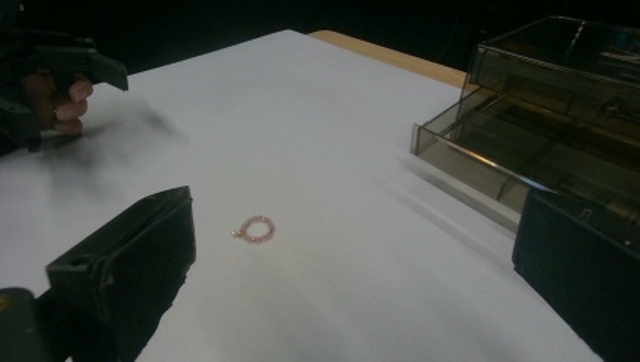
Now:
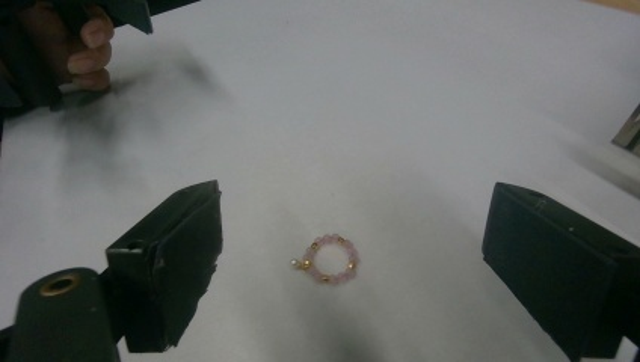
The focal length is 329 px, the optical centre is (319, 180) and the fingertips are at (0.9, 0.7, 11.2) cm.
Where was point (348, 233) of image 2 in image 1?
[268, 214]
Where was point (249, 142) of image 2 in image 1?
[199, 165]
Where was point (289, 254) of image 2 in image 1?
[230, 228]
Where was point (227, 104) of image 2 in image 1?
[181, 141]
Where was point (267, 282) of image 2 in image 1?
[216, 247]
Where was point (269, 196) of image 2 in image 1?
[215, 197]
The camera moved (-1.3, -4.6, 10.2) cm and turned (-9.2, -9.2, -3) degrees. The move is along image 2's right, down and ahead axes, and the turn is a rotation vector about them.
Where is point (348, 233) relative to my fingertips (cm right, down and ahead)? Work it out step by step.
Match in image 1: (268, 214)
Lens distortion: small
Corrected for the turn = (268, 214) rotated by (9.2, 9.2, 3) degrees = (321, 160)
Shift in y = 160 − 233 = -73 px
Pixels from centre = 160 − 180 = -20 px
Depth = (focal length × move down − pixels from centre × move ahead) / shift = (329 × (-4.6) − (-20) × 10.2) / (-73) = (-1513.4 − (-204)) / (-73) = -1309.4 / (-73) = 17.9 cm
Right of the camera = (x − centre x) × depth / focal length = (348 − 319) × 17.9 / 329 = 1.6 cm
Down from the camera = (y − centre y) × depth / focal length = (233 − 180) × 17.9 / 329 = 2.9 cm
From the fingertips = (right, down, depth) − fingertips = (1.6, 2.9, 17.9) − (0.9, 0.7, 11.2) = (0.7, 2.2, 6.7) cm
Between the fingers? no
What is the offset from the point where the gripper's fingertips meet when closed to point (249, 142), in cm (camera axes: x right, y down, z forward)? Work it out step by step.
Match in image 1: (199, 165)
Lens distortion: small
Corrected for the turn = (199, 165) rotated by (9.2, 9.2, 3) degrees = (256, 108)
Shift in y = 108 − 142 = -34 px
Pixels from centre = 108 − 180 = -72 px
Depth = (focal length × move down − pixels from centre × move ahead) / shift = (329 × (-4.6) − (-72) × 10.2) / (-34) = (-1513.4 − (-734.4)) / (-34) = -779 / (-34) = 22.9 cm
Right of the camera = (x − centre x) × depth / focal length = (249 − 319) × 22.9 / 329 = -4.9 cm
Down from the camera = (y − centre y) × depth / focal length = (142 − 180) × 22.9 / 329 = -2.6 cm
From the fingertips = (right, down, depth) − fingertips = (-4.9, -2.6, 22.9) − (0.9, 0.7, 11.2) = (-5.8, -3.3, 11.7) cm
Between the fingers? no
